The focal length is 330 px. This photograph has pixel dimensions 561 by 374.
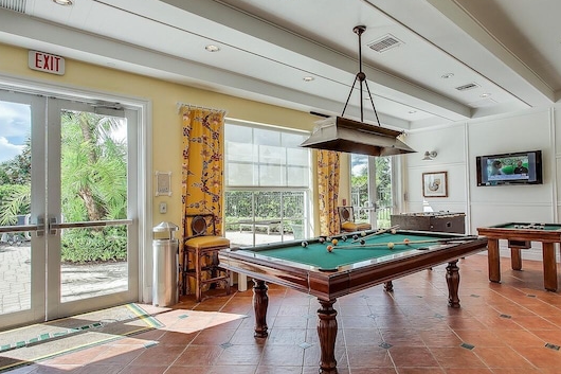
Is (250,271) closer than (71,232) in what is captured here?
Yes

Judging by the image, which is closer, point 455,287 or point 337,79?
point 455,287

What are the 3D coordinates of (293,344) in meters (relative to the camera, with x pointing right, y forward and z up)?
(0.12, 2.86, -1.35)

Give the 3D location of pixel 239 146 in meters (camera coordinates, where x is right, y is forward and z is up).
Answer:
(-0.60, 5.03, 0.60)

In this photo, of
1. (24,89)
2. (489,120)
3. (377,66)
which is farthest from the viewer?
(489,120)

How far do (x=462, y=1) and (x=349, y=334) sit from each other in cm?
312

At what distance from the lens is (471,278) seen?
4.69 m

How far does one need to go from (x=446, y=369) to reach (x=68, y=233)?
12.6 ft

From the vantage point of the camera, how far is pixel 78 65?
3.63 meters

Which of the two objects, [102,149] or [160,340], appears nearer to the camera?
[160,340]

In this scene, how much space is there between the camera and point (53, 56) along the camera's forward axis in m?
3.46

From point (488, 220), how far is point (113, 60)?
6.74m

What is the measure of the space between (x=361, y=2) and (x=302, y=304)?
123 inches

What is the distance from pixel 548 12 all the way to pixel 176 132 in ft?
13.7

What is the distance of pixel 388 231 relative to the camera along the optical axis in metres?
4.12

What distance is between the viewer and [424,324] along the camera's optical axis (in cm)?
314

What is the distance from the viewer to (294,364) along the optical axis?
253 centimetres

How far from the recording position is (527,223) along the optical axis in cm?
539

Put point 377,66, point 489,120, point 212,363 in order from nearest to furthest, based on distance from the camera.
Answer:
point 212,363
point 377,66
point 489,120

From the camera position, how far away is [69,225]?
3.74 meters

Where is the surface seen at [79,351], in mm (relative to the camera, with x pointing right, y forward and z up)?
(-1656, 2890, -1362)

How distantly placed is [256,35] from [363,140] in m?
1.40

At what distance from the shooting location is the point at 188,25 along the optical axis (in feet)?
9.79
